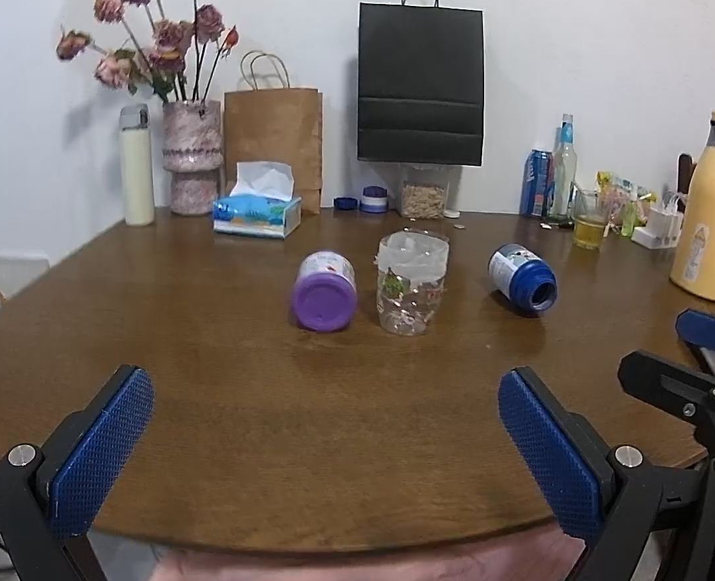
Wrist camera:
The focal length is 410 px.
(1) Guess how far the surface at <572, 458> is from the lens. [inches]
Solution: I'd estimate 2.9 in.
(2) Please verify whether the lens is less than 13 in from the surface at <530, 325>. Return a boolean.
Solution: false
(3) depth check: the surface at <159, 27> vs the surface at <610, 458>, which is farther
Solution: Looks like the surface at <159, 27>.
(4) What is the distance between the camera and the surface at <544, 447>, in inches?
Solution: Somewhere near 3.4 in.
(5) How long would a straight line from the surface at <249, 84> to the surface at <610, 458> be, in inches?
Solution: The distance is about 35.8 in.
